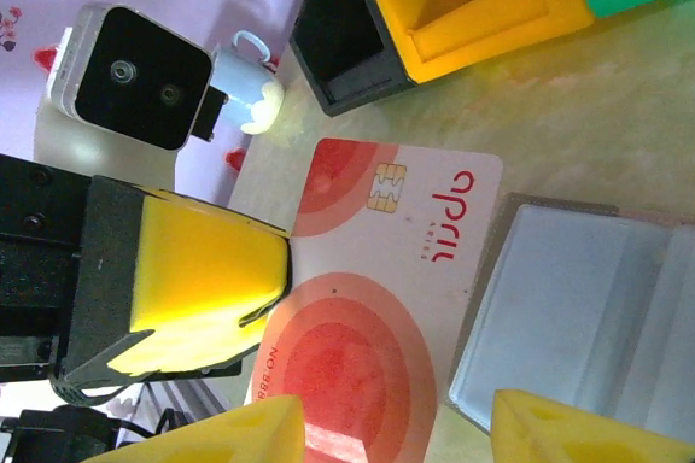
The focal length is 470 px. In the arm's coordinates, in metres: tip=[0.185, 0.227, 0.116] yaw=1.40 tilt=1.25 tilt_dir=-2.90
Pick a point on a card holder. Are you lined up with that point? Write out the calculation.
Card holder: pixel (609, 310)
Spot straight below the gripper: (402, 415)
Offset right in the image ≈ 0.005 m
Offset up in the image ≈ 0.047 m
Image right, in the arm's axes = (cos(yaw), sin(yaw)) = (cos(1.40), sin(1.40)) = (0.170, 0.985)
Image up, in the arm's axes = (-sin(yaw), cos(yaw)) = (-0.985, 0.170)
Move = offset right × image right + offset up × image up = 0.005 × (0.170, 0.985) + 0.047 × (-0.985, 0.170) = (-0.045, 0.013) m
Goal = tip + move = (0.185, 0.227) + (-0.045, 0.013) = (0.140, 0.240) m
Length of the move = √((-0.045)² + 0.013²) = 0.047 m
Lined up (within 0.02 m)? 0.047 ≥ 0.02, so no
